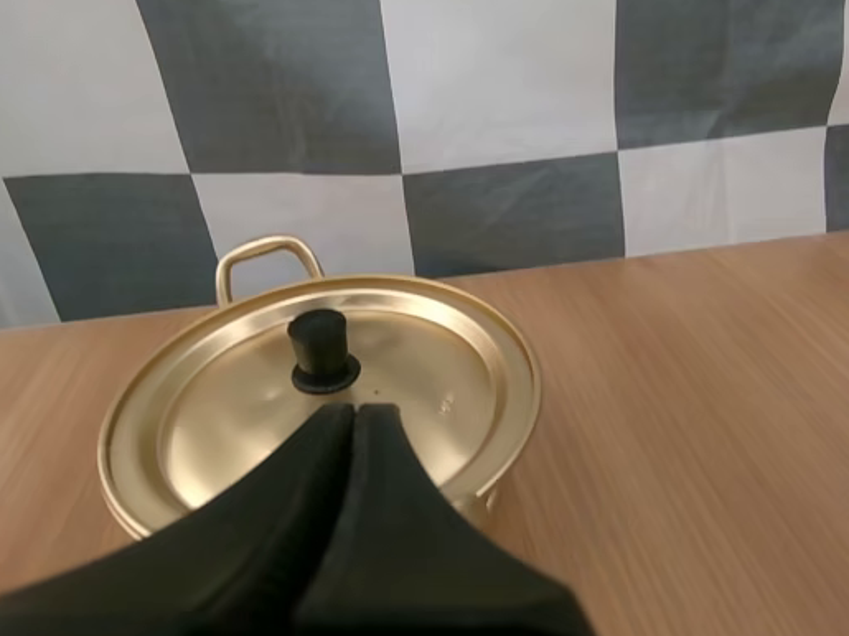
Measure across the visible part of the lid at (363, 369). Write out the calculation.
Real size ≈ 16.9 cm
Edge pixels: (123, 394), (531, 352)
Apparent size = √((531 − 123)² + (394 − 352)²) = 410 px
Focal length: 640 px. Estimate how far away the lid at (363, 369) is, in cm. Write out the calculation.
Depth = focal length × real size / apparent size = 640 × 16.9 / 410 = 26.4 cm
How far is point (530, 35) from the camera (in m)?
0.431
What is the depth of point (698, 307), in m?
0.410
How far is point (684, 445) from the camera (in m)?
0.306
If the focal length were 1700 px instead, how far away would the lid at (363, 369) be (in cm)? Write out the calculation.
Depth = focal length × real size / apparent size = 1700 × 16.9 / 410 = 70.1 cm
